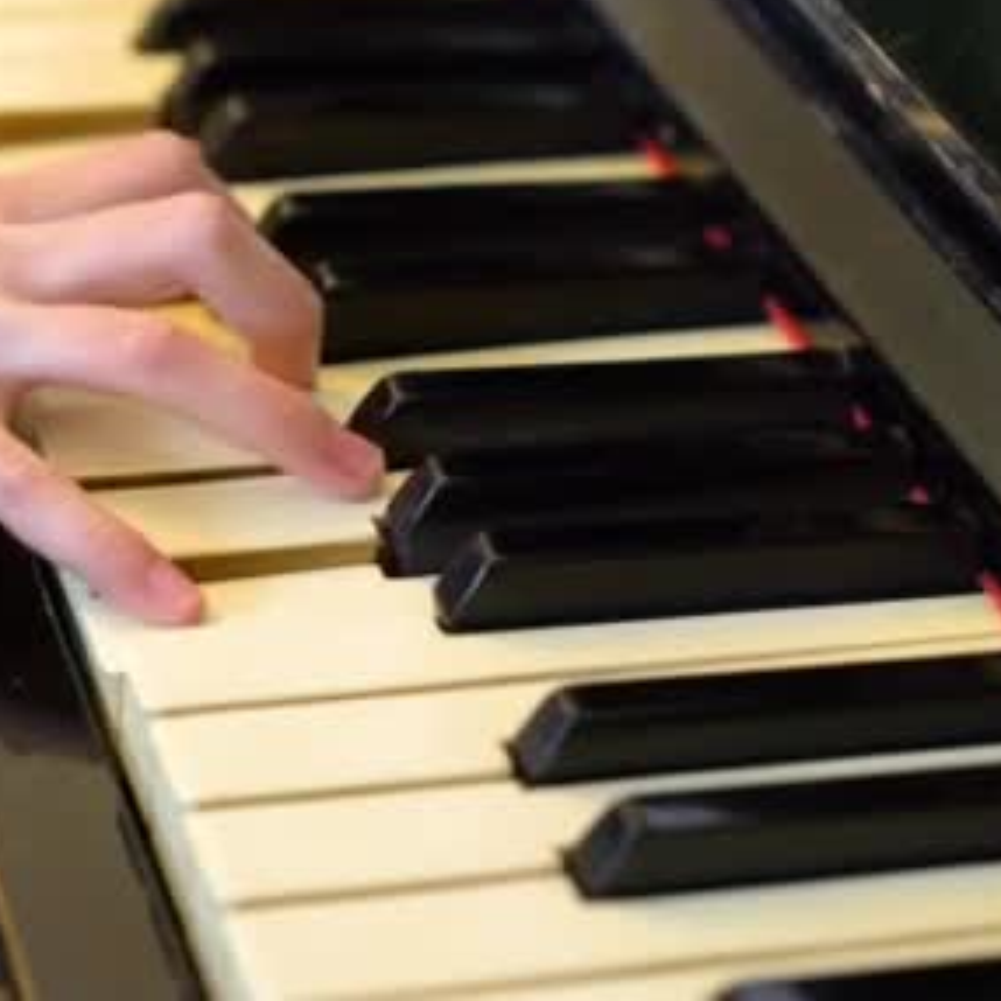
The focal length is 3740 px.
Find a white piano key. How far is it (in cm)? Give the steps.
Position in the image: (418, 656)
Edges: (96, 649), (999, 621)
Apparent size = sqrt((999 - 96)^2 + (649 - 621)^2) = 903 px
Actual size ≈ 14.6 cm
Distance from the camera = focal length * actual size / apparent size = 3740 * 14.6 / 903 = 60.5 cm
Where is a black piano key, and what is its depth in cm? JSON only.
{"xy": [866, 827], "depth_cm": 56.9}
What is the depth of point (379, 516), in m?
0.63
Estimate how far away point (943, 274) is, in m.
0.65
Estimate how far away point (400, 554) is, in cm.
62.0
